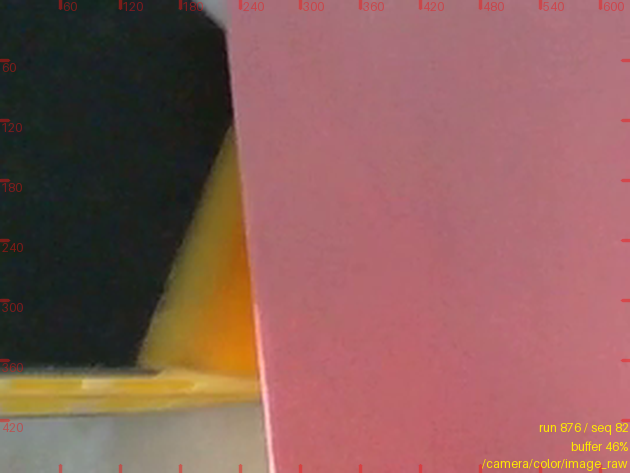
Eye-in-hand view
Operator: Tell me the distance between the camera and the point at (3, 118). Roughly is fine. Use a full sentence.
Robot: The distance between the lens and the point at (3, 118) is 8 centimetres.
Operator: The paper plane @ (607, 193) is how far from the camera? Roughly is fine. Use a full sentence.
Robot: The distance between the lens and the paper plane @ (607, 193) is 12 centimetres.
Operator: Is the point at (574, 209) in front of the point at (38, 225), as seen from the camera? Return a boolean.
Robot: False
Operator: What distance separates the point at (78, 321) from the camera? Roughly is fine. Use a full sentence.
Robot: As far as I can tell, the point at (78, 321) is 8 centimetres from the camera.
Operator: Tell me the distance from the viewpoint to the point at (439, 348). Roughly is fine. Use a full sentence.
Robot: The distance from the camera to the point at (439, 348) is 12 centimetres.
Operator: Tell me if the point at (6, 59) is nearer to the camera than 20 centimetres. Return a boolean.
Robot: True
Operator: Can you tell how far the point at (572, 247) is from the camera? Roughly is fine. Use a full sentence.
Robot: The picture puts the point at (572, 247) at a depth of 12 centimetres.
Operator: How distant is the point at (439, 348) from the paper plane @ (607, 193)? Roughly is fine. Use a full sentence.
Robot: Measured point to point, the paper plane @ (607, 193) and the point at (439, 348) are 3 centimetres apart.
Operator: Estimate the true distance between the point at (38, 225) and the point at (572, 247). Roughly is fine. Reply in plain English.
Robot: Straight-line distance, the point at (38, 225) to the point at (572, 247): 7 centimetres.
